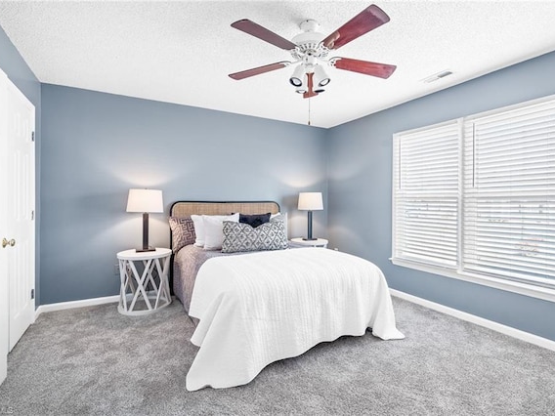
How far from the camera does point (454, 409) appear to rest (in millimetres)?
1763

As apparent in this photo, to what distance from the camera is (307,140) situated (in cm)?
516

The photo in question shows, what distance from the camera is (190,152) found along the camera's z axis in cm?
419

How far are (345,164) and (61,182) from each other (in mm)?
3897

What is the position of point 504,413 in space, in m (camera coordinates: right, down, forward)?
(1.34, 1.21, 1.73)

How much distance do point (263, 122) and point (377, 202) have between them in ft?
7.06

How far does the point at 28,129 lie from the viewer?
2925 mm

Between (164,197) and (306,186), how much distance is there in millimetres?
2320

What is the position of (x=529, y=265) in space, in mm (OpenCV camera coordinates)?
(2261, 512, 2629)

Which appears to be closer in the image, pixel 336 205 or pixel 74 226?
pixel 74 226

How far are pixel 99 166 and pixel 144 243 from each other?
110 cm

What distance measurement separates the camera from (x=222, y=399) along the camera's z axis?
6.10 ft

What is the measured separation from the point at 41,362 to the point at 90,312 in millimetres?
1146

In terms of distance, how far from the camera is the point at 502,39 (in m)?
2.34

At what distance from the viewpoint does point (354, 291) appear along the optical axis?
2561 millimetres

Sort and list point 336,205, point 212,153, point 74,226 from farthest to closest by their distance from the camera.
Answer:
point 336,205 > point 212,153 > point 74,226

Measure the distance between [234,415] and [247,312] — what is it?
0.59 meters

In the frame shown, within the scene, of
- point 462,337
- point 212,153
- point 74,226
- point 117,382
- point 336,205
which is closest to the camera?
point 117,382

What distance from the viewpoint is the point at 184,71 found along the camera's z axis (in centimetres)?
304

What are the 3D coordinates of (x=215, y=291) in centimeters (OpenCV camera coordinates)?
(-47, 63, 227)

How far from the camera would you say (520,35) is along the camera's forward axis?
228 cm

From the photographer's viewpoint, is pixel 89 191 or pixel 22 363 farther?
pixel 89 191

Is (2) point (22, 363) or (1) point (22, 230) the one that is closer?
(2) point (22, 363)
